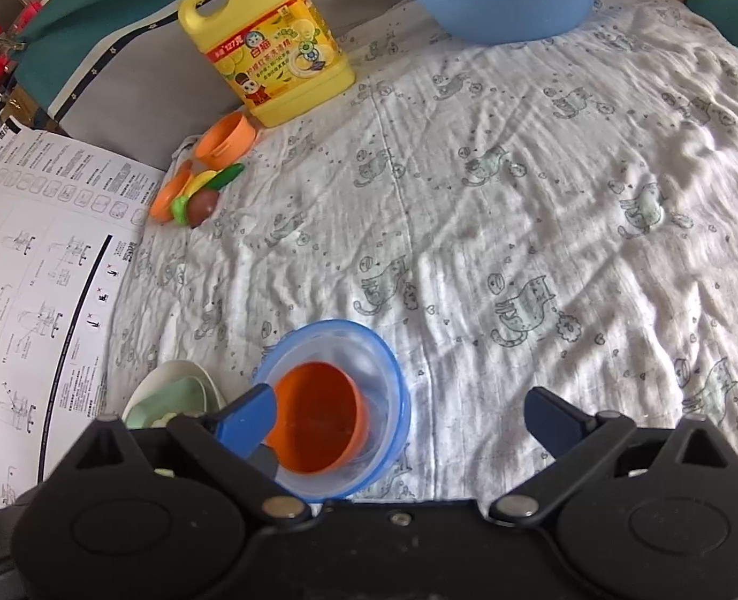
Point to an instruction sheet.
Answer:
[25,289]

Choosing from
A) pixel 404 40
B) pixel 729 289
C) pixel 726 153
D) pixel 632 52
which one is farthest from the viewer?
pixel 404 40

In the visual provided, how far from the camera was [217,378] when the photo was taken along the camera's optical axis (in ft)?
1.04

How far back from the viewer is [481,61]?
1.172 feet

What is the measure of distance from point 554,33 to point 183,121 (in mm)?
645

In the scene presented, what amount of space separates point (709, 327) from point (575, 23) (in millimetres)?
358

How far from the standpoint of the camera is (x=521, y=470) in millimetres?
179

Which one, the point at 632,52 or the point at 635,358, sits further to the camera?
the point at 632,52

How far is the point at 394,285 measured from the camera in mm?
277

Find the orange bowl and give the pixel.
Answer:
(319, 423)

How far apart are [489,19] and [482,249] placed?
26.7 cm

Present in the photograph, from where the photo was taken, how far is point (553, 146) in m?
0.27

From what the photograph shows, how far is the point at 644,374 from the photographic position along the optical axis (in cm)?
16.8

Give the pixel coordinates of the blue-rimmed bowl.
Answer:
(379, 364)

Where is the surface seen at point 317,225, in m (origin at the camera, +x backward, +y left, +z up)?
(-0.353, 0.047, 0.067)

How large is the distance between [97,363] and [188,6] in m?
0.50

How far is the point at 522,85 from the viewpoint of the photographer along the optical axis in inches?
12.36

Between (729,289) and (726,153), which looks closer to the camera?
(729,289)

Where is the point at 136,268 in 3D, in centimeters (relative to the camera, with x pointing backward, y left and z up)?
(-52.1, 34.8, 4.4)

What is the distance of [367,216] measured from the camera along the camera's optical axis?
0.33m
